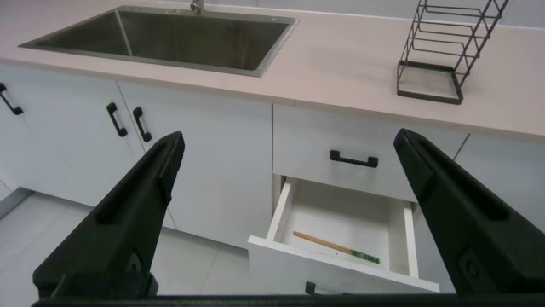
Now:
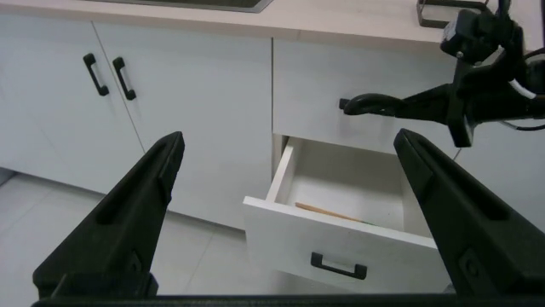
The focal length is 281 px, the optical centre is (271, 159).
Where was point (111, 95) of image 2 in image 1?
[129, 135]
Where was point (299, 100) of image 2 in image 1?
[296, 149]
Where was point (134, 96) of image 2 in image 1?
[150, 138]
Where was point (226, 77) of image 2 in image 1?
[232, 128]
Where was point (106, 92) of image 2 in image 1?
[125, 133]
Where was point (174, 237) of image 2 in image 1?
[181, 253]
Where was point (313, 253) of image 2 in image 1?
[307, 282]
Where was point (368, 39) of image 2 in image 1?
[353, 110]
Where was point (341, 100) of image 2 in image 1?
[332, 151]
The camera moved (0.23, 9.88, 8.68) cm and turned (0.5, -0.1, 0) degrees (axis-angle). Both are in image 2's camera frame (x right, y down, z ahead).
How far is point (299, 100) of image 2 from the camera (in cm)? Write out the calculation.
Same point in image 1: (296, 149)
Lens distortion: small
With the camera's turn undone = (296, 149) rotated by (-0.5, 0.1, 0) degrees = (296, 151)
Disparity in y = 151 - 100 = 51 px
Pixels from centre = 151 - 159 = -8 px
Depth = (focal length * move down - pixels from centre * move ahead) / disparity = (281 * 9.88 - (-8) * 8.68) / 51 = (2776.28 - (-69.44)) / 51 = 2845.72 / 51 = 55.8 cm
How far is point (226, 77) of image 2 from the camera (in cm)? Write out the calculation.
Same point in image 1: (232, 128)
Lens distortion: small
With the camera's turn undone = (232, 128) rotated by (-0.5, 0.1, 0) degrees = (233, 130)
Disparity in y = 130 - 77 = 53 px
Pixels from centre = 130 - 159 = -29 px
Depth = (focal length * move down - pixels from centre * move ahead) / disparity = (281 * 9.88 - (-29) * 8.68) / 53 = (2776.28 - (-251.72)) / 53 = 3028 / 53 = 57.1 cm
